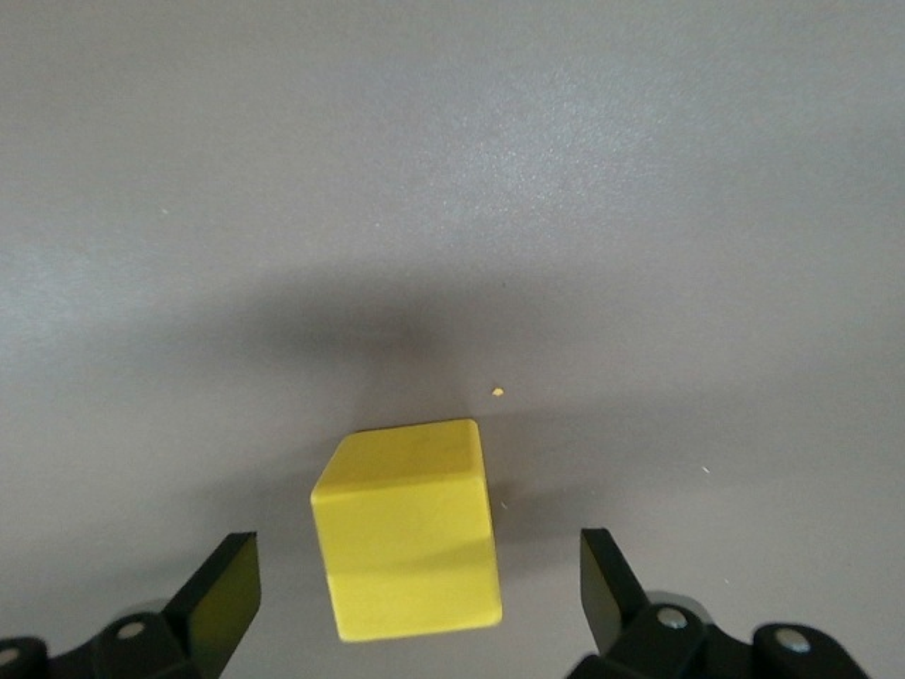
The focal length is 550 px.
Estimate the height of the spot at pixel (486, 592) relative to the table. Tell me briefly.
Its height is 45 mm.
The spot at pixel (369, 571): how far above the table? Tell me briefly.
It's 45 mm up.
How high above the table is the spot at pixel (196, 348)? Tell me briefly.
It's 0 mm up.
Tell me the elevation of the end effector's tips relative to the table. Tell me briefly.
The tips are 42 mm up.
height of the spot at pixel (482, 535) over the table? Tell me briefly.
It's 44 mm up.
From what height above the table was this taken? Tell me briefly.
It's 192 mm up.
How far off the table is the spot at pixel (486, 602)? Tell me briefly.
Its height is 45 mm.
